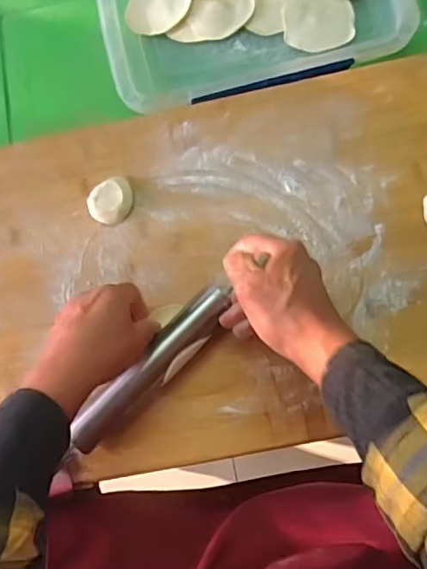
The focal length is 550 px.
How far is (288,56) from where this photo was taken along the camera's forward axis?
2.172 ft

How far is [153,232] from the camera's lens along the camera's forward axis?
0.594 m

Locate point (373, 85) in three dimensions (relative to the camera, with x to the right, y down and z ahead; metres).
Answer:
(0.172, -0.214, 0.608)

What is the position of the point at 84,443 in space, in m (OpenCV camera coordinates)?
(-0.121, 0.150, 0.510)

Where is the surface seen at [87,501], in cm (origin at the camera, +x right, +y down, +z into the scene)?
(-13.2, 22.6, 56.3)

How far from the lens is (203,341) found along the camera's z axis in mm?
551

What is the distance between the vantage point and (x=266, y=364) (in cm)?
55.0

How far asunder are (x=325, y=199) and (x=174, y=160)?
0.555ft

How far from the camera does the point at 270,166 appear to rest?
0.605 meters

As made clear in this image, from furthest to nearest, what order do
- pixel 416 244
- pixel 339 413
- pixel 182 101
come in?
1. pixel 182 101
2. pixel 416 244
3. pixel 339 413

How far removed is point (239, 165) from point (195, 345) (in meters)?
0.206

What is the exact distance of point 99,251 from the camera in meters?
0.594

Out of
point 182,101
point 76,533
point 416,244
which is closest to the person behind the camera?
point 76,533

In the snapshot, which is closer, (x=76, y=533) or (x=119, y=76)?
(x=76, y=533)

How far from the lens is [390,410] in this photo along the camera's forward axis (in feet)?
1.188

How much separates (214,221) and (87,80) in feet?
0.822

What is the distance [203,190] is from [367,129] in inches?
7.33

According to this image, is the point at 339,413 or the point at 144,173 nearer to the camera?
the point at 339,413

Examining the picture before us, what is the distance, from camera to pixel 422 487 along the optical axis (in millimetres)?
329

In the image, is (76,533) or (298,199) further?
(298,199)

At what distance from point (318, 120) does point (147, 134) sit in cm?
19.0

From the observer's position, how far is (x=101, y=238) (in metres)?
0.597

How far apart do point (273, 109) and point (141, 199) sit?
0.581 ft
